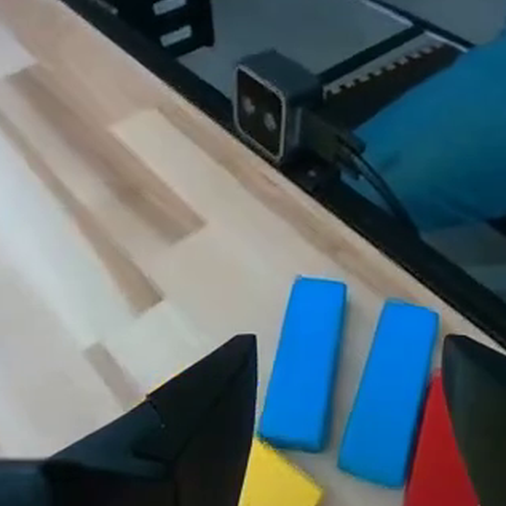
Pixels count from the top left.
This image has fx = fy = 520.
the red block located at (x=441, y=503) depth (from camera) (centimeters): 17.6
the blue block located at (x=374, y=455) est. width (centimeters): 2.4
